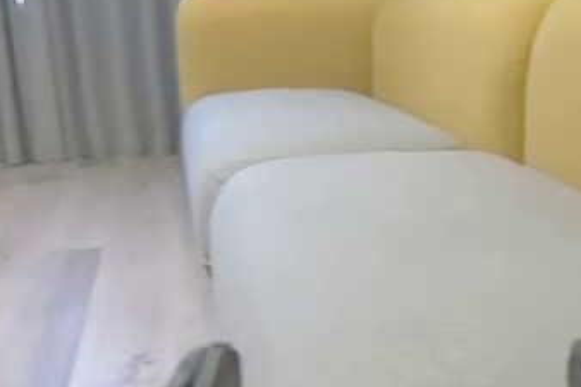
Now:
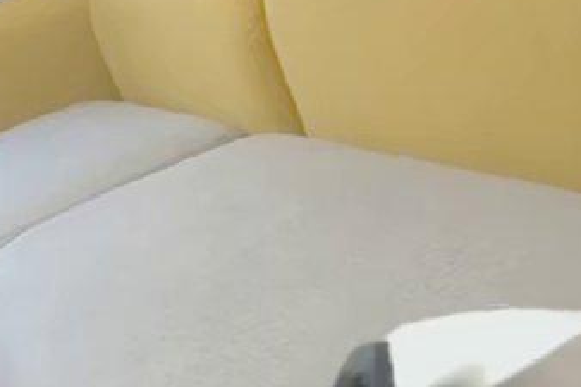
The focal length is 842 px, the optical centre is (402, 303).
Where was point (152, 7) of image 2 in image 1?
[430, 28]
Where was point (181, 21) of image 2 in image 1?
[454, 45]
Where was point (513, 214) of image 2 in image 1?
out of view
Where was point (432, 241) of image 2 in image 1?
out of view
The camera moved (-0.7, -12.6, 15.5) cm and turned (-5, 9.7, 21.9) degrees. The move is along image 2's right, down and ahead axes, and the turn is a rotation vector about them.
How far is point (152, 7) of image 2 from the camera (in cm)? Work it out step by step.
In image 1: (430, 28)
Lens distortion: small
Without the rotation = (430, 28) rotated by (5, -9.7, -21.9) degrees = (163, -23)
Shift in y = -23 - 7 = -30 px
Pixels from centre = -23 - 303 = -326 px
Depth = (focal length * move down - pixels from centre * move ahead) / shift = (842 * (-12.6) - (-326) * 15.5) / (-30) = (-10609.2 - (-5053)) / (-30) = -5556.2 / (-30) = 185.2 cm
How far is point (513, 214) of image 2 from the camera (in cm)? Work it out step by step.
In image 1: out of view, so can't triangulate
Estimated depth: about 79.0 cm
